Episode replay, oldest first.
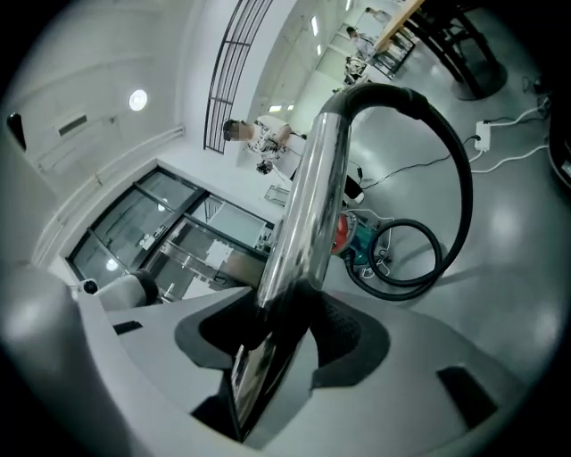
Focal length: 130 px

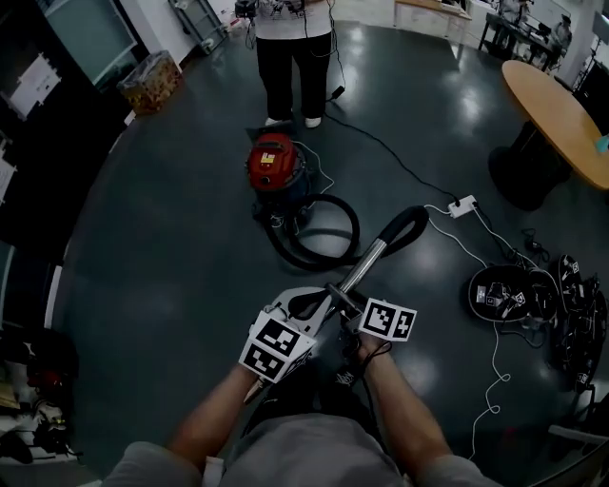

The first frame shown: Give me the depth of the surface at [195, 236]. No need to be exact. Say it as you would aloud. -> Two hundred seventy-one centimetres
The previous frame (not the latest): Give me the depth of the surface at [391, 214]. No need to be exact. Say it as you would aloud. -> Eighty-nine centimetres
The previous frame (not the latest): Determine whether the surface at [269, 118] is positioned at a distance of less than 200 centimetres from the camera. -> Yes
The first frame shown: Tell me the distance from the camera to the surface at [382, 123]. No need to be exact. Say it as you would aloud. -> One hundred forty-six centimetres
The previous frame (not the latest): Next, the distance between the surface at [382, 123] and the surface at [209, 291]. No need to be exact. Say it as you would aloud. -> Four hundred twelve centimetres
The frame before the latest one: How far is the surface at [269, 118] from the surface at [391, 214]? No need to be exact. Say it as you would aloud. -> One hundred forty-three centimetres
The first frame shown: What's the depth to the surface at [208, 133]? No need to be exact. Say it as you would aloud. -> Three hundred fifty-three centimetres
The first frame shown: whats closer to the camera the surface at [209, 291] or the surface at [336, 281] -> The surface at [336, 281]
